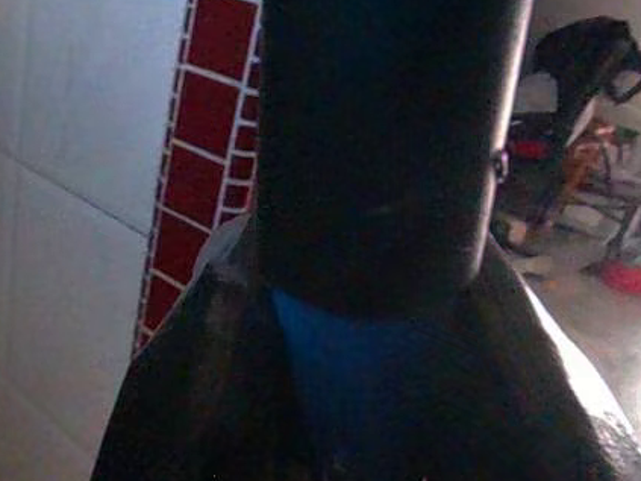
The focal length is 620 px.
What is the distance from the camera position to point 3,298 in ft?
1.823

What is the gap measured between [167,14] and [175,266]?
0.159m

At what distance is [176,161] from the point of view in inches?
14.77

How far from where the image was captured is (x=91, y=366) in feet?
1.625

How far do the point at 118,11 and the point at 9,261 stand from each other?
10.55 inches

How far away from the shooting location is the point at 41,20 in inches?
17.04

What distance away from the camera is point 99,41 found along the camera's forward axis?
40.3cm

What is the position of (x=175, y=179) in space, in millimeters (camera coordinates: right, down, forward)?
(-91, -38, 380)

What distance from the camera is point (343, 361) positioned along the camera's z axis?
6.6 cm

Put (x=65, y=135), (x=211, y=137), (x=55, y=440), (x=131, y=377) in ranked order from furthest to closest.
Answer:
(x=55, y=440) > (x=65, y=135) > (x=211, y=137) > (x=131, y=377)

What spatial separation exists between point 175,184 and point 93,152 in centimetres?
9.4

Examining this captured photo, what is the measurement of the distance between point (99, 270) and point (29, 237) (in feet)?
0.308

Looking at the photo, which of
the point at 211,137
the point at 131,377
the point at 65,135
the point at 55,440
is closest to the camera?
the point at 131,377

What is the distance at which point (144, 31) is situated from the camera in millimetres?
378

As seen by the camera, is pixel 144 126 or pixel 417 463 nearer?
pixel 417 463

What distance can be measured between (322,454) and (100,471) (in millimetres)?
24

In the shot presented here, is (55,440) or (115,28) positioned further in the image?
(55,440)

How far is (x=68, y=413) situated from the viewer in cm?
53.0

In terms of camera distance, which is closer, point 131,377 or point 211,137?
point 131,377

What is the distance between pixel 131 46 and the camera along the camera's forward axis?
15.24 inches

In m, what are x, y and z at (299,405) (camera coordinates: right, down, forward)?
(-0.002, 0.018, 0.069)

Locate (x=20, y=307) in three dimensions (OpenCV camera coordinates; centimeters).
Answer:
(-26.9, 5.9, 54.3)

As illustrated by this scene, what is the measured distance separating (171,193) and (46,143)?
0.150 metres
